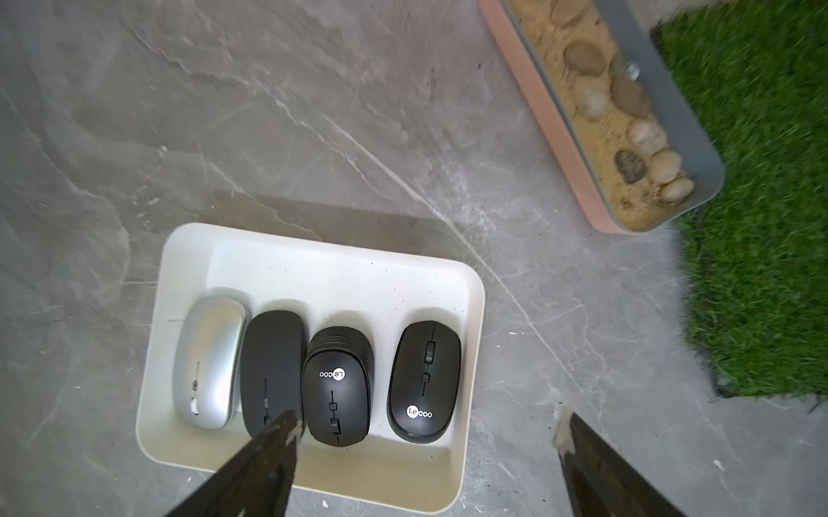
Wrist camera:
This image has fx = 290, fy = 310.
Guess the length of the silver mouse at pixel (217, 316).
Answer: 4.5 inches
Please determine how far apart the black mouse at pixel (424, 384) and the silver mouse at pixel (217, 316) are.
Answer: 7.7 inches
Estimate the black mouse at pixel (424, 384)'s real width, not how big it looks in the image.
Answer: 2.3 inches
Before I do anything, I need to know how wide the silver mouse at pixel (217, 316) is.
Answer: 2.1 inches
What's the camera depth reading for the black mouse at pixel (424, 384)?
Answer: 9.5 inches
